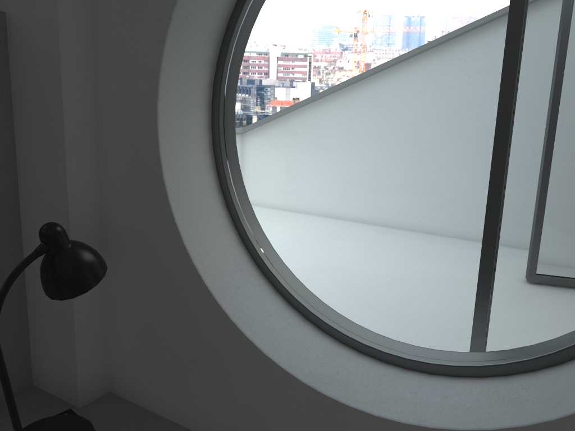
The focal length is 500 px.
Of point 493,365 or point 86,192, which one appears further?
point 86,192

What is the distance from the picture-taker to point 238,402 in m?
1.55

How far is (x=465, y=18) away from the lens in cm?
3045

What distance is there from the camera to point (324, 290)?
1975 centimetres

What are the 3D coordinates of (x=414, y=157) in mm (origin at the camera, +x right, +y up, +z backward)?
(5355, 1826, -21050)

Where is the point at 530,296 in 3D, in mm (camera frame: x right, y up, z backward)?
(16270, -6436, -33344)

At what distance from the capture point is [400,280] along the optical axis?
1973 cm

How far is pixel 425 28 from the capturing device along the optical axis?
3105 centimetres

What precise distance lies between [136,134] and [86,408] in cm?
100

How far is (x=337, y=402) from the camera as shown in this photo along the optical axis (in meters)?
1.36

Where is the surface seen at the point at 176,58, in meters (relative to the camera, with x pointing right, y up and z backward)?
(-0.35, 0.44, -1.55)

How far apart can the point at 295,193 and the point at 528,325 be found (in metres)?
20.6

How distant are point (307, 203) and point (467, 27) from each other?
9581 millimetres

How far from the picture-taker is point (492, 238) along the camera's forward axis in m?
17.7

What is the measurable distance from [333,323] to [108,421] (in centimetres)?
85

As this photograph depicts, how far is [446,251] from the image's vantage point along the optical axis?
66.1ft

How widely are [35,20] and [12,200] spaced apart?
0.62 meters

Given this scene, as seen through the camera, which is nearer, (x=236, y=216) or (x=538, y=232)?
(x=236, y=216)

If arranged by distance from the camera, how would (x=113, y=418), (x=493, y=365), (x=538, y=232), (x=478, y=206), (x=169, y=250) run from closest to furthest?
(x=493, y=365)
(x=169, y=250)
(x=113, y=418)
(x=478, y=206)
(x=538, y=232)

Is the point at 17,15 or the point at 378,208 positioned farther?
the point at 378,208

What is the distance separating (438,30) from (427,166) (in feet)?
46.2

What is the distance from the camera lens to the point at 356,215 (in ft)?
71.0

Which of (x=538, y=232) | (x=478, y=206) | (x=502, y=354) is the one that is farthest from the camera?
(x=538, y=232)
